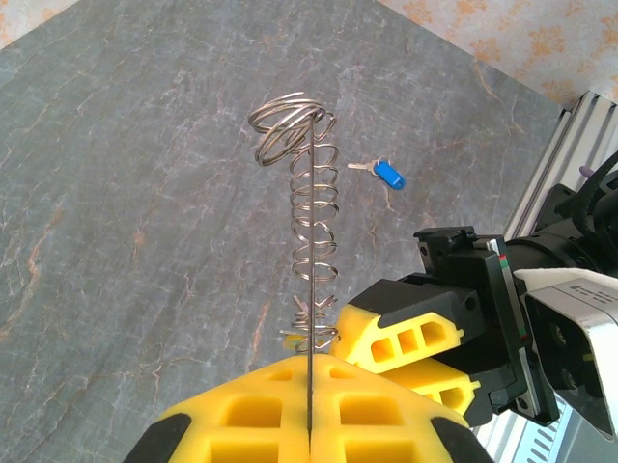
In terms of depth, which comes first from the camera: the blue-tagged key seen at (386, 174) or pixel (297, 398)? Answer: Pixel (297, 398)
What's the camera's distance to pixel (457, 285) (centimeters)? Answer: 19.3 centimeters
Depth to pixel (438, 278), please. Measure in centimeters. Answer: 20.8 centimeters
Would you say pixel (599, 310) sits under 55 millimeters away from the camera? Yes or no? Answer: No
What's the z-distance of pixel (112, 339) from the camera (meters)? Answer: 0.396 meters
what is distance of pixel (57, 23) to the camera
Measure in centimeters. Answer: 55.1 centimeters
